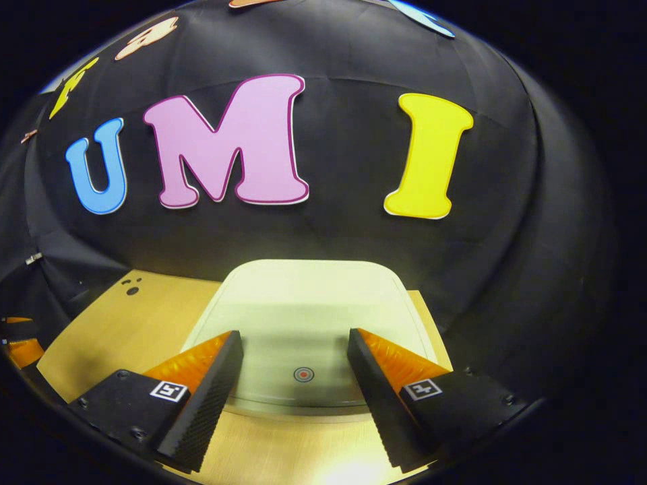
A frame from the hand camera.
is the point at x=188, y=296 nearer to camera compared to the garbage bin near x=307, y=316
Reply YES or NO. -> NO
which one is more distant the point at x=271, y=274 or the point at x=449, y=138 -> The point at x=449, y=138
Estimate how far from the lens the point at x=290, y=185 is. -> ~403 millimeters
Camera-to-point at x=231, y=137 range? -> ~337 millimeters
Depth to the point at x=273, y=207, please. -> ~437 millimeters
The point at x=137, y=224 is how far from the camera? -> ~452 millimeters
